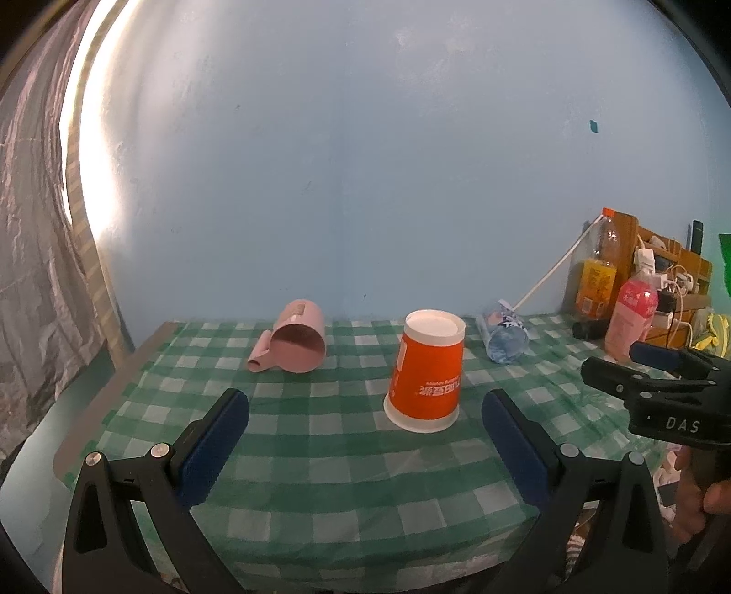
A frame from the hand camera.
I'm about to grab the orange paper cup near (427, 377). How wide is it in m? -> 0.069 m
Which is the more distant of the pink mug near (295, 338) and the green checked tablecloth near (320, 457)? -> The pink mug
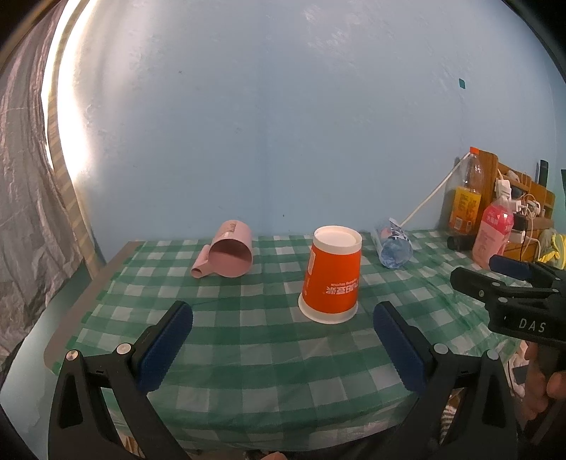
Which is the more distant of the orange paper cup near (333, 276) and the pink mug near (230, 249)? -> The pink mug
